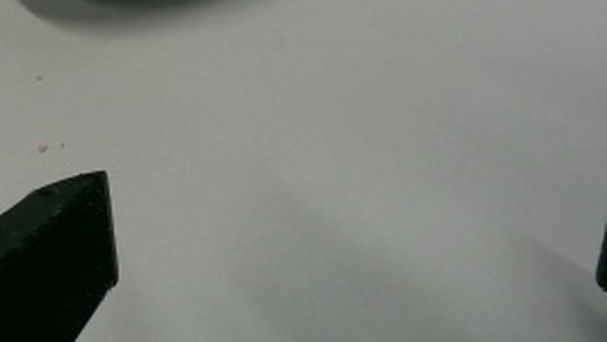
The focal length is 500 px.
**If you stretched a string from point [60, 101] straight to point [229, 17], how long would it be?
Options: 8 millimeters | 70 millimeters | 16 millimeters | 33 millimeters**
70 millimeters

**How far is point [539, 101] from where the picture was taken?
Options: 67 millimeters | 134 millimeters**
134 millimeters

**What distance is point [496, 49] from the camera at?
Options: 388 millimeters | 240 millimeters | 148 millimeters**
148 millimeters

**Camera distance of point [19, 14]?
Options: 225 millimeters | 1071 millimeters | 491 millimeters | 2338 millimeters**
225 millimeters

